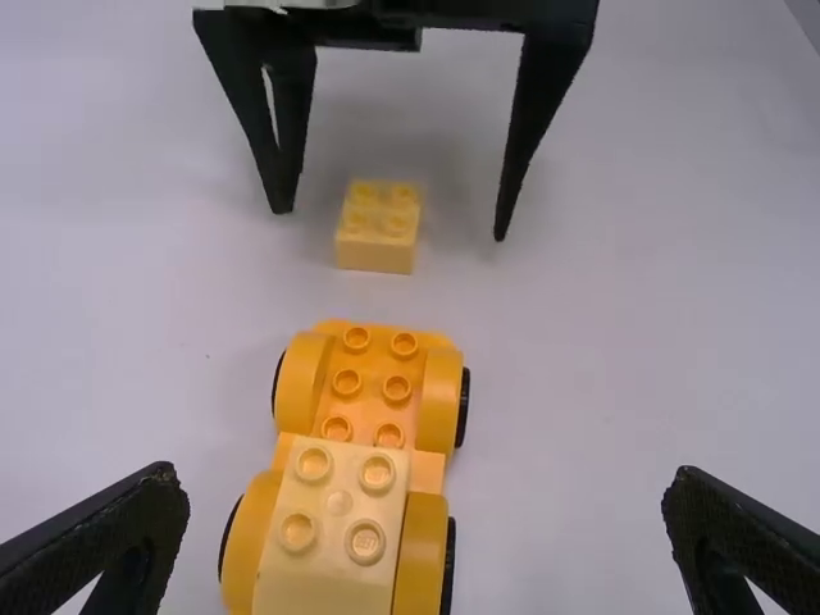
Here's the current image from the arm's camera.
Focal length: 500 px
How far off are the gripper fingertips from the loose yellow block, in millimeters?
Approximately 127 millimetres.
